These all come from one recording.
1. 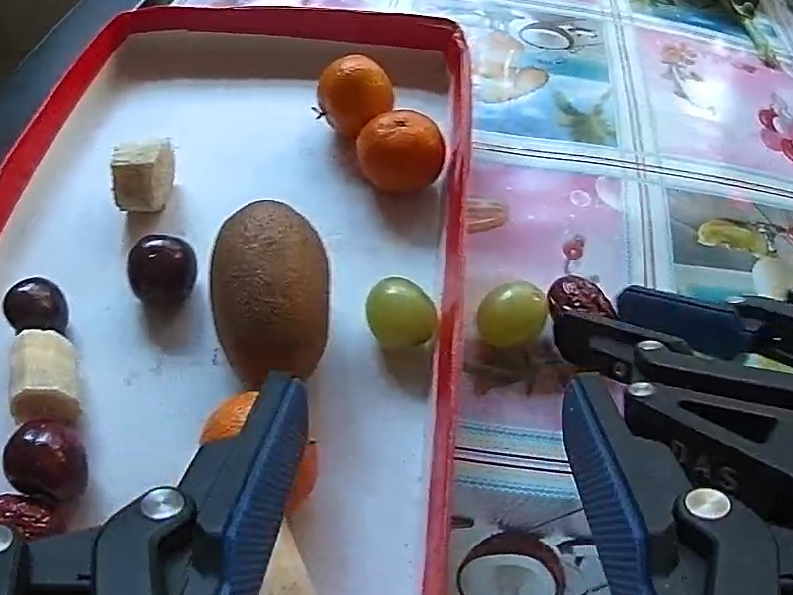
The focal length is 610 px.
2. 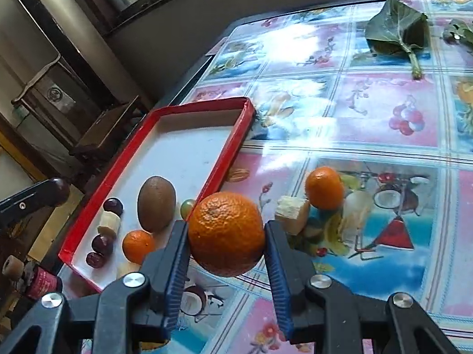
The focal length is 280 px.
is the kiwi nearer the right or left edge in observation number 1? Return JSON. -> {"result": "left"}
